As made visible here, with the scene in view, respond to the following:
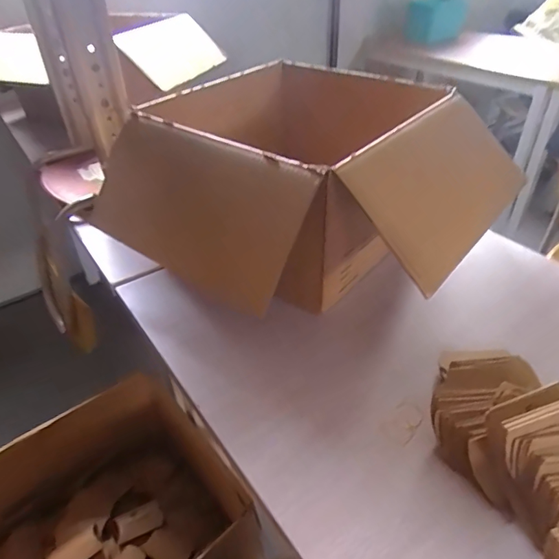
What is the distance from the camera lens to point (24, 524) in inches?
32.82

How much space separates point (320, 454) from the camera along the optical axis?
0.48 metres

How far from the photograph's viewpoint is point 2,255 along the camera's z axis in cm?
139.2

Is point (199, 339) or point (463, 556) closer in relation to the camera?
point (463, 556)

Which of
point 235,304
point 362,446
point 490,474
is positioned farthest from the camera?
point 235,304

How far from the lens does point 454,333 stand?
1.994ft

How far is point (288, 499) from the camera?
437mm

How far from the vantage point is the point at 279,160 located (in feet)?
1.76

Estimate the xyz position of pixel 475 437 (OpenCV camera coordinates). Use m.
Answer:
(0.195, 0.156, 0.443)

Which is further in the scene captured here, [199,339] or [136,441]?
[136,441]

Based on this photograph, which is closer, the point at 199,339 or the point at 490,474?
the point at 490,474

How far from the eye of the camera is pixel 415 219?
0.60m

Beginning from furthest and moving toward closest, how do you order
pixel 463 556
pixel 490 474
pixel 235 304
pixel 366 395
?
pixel 235 304 → pixel 366 395 → pixel 490 474 → pixel 463 556

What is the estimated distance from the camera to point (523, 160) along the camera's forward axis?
182.1 centimetres

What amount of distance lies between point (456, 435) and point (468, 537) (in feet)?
0.30

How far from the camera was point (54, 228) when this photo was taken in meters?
1.28

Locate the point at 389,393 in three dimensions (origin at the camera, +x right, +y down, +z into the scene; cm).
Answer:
(13.1, 13.6, 53.2)

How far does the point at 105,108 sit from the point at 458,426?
782mm

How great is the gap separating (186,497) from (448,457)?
60.9 centimetres

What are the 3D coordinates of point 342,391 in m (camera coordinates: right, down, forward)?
(0.076, 0.135, 0.537)

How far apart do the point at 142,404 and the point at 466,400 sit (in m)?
0.65

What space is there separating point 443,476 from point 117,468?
713 mm

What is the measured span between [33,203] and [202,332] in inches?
33.23
